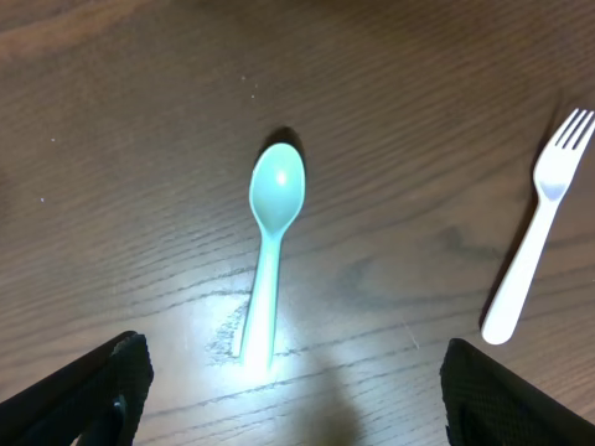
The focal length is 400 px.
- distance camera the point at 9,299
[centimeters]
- Looks like 25.8 centimeters.
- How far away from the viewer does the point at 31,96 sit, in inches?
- Approximately 8.9 inches.
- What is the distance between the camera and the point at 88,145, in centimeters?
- About 23.5 centimeters.
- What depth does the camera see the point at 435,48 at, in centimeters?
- It's roughly 23.1 centimeters from the lens.
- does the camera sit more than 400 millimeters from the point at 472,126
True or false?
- false
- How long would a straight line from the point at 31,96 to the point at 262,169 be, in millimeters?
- Around 139 millimeters.
